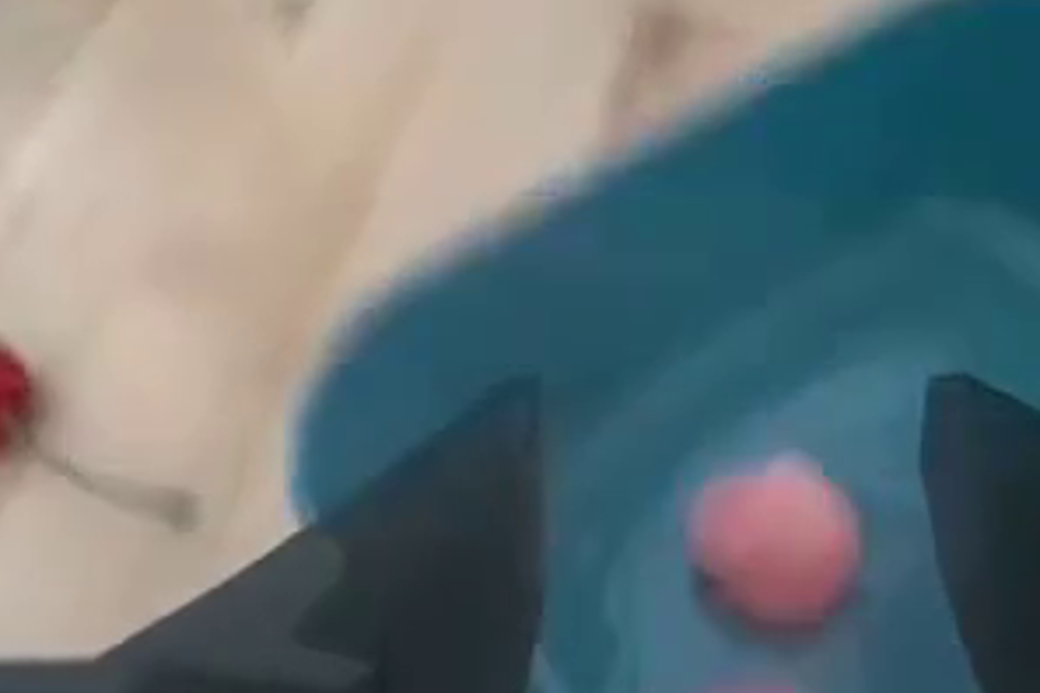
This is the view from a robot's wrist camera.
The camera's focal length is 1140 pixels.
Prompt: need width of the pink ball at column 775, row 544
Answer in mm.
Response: The pink ball at column 775, row 544: about 27 mm.

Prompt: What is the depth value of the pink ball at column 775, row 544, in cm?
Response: The camera is 19.0 cm from the pink ball at column 775, row 544.

